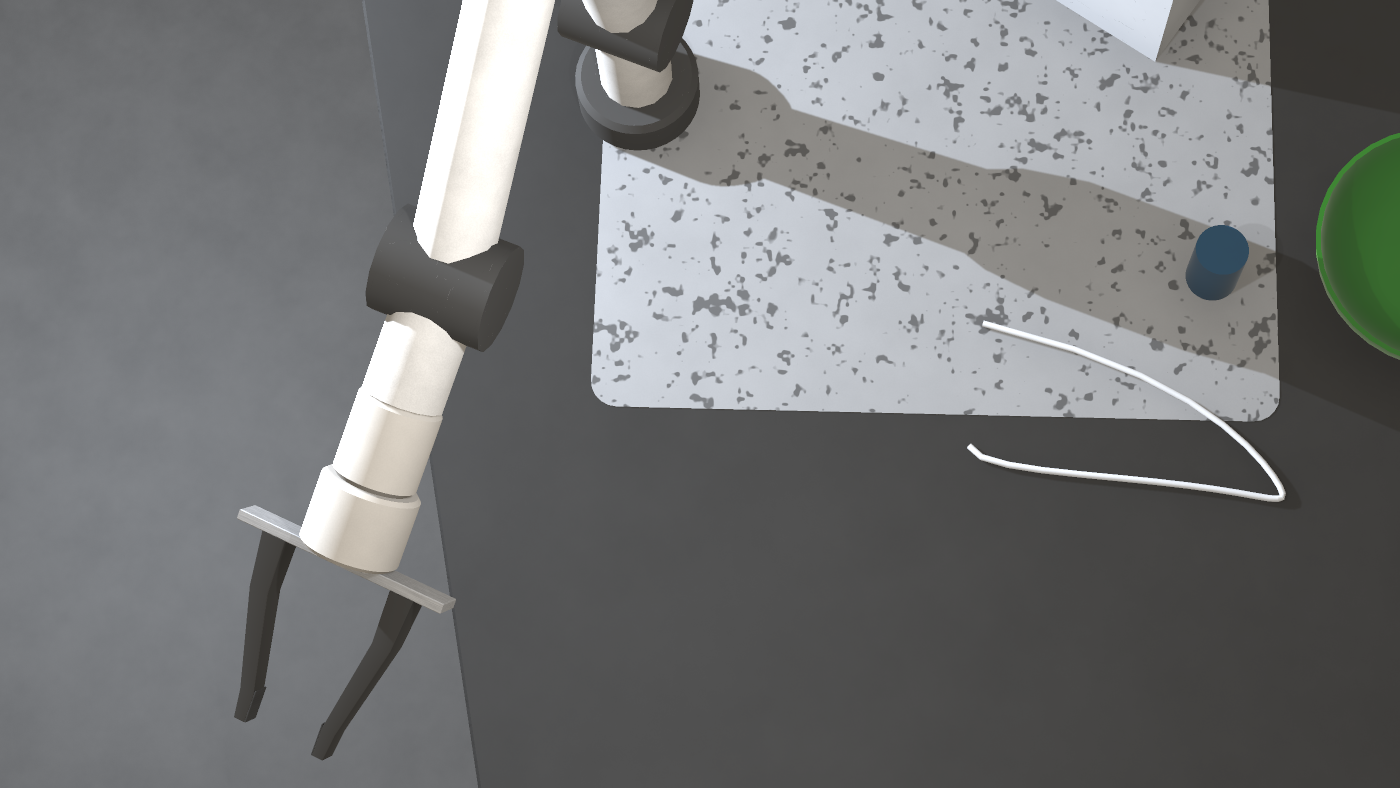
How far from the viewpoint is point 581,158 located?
5.815 feet

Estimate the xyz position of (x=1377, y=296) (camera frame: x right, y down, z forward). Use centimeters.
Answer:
(42.3, -6.1, 172.0)

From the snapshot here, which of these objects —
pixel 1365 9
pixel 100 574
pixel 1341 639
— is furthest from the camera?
pixel 100 574

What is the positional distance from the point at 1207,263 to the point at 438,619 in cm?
113.4

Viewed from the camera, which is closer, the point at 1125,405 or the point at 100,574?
the point at 1125,405

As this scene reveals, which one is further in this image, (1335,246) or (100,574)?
(100,574)

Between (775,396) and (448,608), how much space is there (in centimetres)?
32.1

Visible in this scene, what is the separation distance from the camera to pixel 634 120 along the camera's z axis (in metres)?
1.741

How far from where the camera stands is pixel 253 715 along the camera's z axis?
4.993ft

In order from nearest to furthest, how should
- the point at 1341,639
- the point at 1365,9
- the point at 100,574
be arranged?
the point at 1341,639
the point at 1365,9
the point at 100,574

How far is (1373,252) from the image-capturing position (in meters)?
1.729

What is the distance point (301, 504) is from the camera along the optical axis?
8.745 ft

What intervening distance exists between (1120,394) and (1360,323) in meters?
0.153

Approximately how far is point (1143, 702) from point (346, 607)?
115.1 cm

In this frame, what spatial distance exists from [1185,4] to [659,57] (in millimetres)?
351

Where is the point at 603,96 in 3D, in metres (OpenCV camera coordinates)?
(-0.061, -0.189, 1.746)

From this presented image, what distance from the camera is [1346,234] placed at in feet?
5.647

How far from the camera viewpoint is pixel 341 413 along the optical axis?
8.831 feet

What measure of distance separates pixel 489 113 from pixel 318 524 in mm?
244

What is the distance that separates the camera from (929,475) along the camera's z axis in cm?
170.1

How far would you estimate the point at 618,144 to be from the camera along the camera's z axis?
5.787ft

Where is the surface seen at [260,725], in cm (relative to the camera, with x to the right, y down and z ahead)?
(-41.5, 31.3, 260.2)
